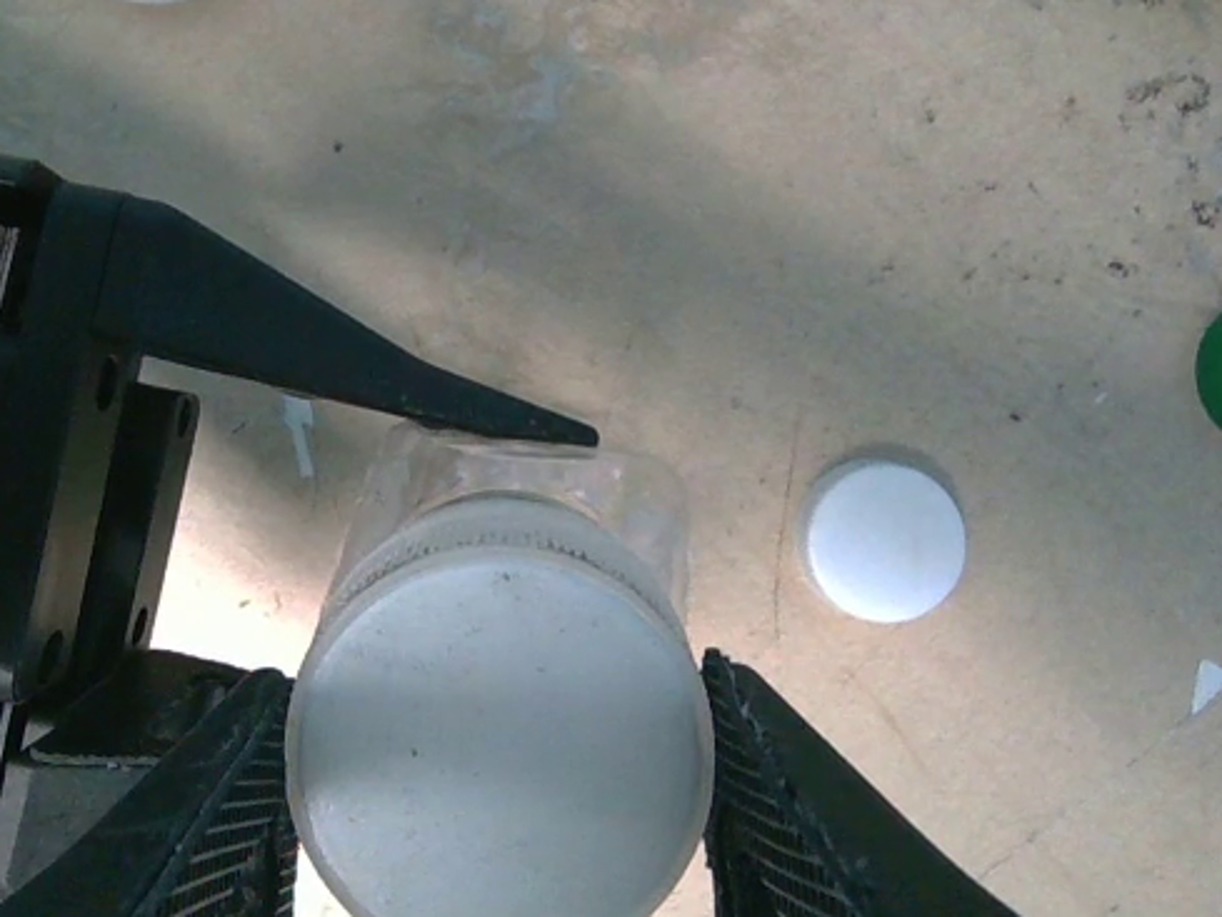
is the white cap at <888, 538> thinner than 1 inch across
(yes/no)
No.

